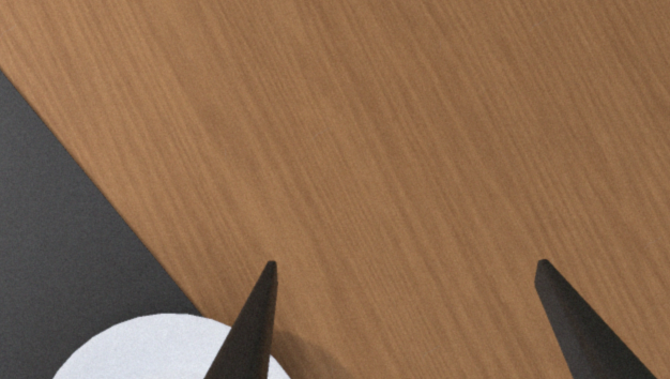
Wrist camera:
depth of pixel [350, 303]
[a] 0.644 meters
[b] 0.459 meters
b

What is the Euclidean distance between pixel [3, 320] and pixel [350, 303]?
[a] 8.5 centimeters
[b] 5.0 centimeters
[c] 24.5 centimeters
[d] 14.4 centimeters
c

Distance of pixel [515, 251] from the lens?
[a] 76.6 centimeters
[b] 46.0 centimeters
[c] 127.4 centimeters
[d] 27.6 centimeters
b

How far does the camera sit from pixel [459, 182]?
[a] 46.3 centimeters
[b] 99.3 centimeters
a

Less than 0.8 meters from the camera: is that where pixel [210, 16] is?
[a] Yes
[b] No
a

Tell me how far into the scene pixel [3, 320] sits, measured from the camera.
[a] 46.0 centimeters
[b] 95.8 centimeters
a

